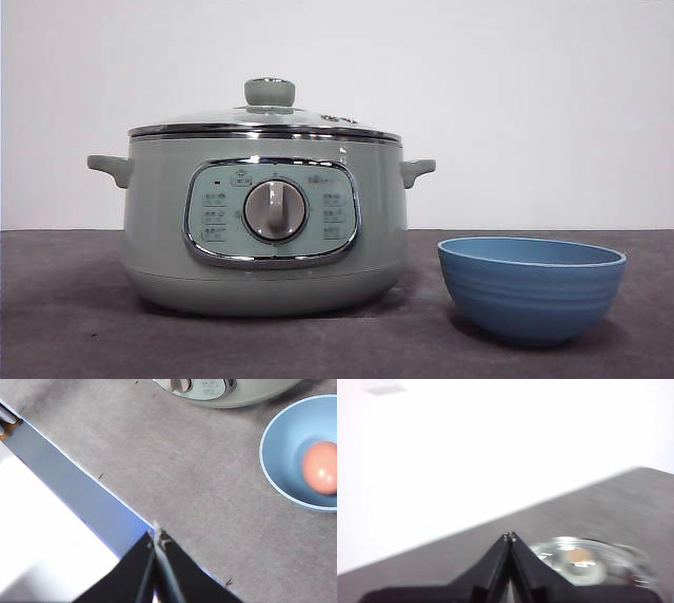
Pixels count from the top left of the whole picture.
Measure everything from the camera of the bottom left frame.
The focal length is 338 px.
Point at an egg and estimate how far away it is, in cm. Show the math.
Pixel: (325, 467)
Edge pixels: (326, 442), (326, 494)
Apparent span = 494 − 442 = 52 px
Real span ≈ 5.3 cm
Distance from the camera = focal length × real span ÷ apparent span = 338 × 5.3 ÷ 52 = 34.4 cm
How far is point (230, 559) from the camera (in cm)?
35.9
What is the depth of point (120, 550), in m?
0.416
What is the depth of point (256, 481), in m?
0.385
